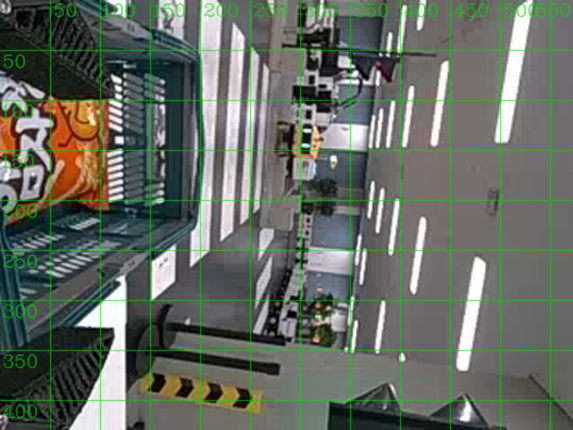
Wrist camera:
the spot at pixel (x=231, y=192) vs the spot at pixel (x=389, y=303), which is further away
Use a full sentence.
Seen from the camera, of the spot at pixel (x=231, y=192) and the spot at pixel (x=389, y=303) the further one is the spot at pixel (x=389, y=303).
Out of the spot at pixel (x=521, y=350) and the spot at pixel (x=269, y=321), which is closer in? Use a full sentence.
Looking at the spot at pixel (x=521, y=350) and the spot at pixel (x=269, y=321), the camera sits closer to the spot at pixel (x=521, y=350).
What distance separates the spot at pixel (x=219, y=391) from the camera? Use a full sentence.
Looking through the camera, the spot at pixel (x=219, y=391) is about 2.39 meters away.
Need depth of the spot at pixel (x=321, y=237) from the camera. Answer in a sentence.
The distance between the camera and the spot at pixel (x=321, y=237) comes out to 12.98 meters.
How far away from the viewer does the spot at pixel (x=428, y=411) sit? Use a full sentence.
The camera is separated from the spot at pixel (x=428, y=411) by 2.46 meters.
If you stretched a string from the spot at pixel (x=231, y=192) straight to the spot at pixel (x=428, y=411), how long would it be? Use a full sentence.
Measured point to point, the spot at pixel (x=231, y=192) and the spot at pixel (x=428, y=411) are 2.86 meters apart.
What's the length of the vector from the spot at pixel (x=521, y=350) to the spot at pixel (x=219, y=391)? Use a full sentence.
Measured in 3D, the distance from the spot at pixel (x=521, y=350) to the spot at pixel (x=219, y=391) is 2.35 meters.
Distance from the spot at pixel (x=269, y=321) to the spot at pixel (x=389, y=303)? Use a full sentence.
From the spot at pixel (x=389, y=303) to the spot at pixel (x=269, y=321) it is 2.73 meters.
